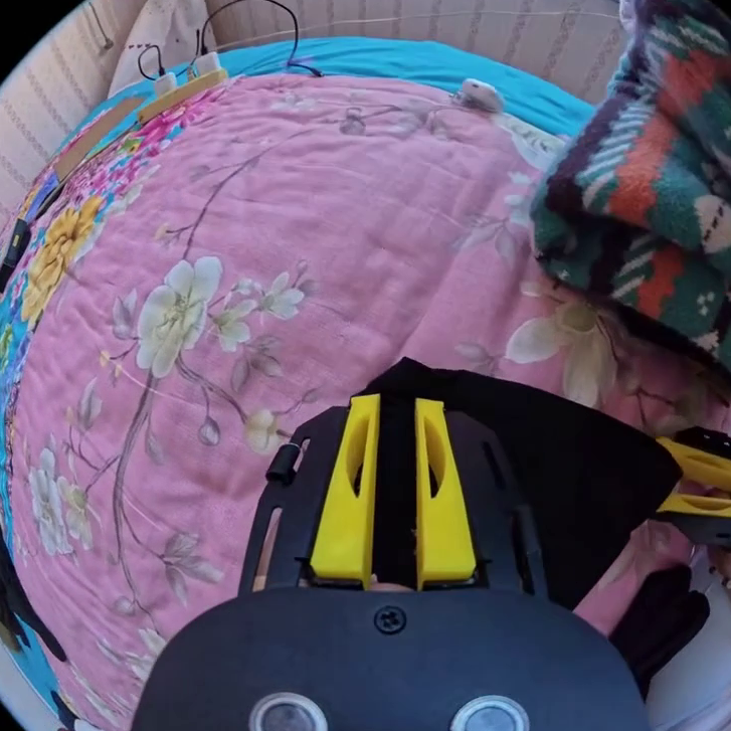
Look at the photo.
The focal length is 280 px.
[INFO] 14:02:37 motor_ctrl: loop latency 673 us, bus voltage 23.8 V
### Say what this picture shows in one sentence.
A black gripper with yellow jaws is held over a piece of black fabric on a bed with a pink floral cover.

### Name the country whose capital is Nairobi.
Kenya

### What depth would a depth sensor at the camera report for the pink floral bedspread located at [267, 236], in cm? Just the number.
19.9

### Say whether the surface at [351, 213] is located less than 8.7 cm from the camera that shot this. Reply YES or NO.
NO

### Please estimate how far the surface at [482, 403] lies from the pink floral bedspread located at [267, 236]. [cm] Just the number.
19.2

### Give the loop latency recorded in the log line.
673 us

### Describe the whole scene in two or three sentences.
A wide-angle view looks down on a bed with a pink floral cover, with bright blue fabric around its edges and patterned walls behind. A black gripper with yellow jaws is over a dark cloth, and another yellow gripper is partly visible at the right. A folded, colourful patterned fabric lies at the upper right, and a power strip with plugs and cables is at the upper left.

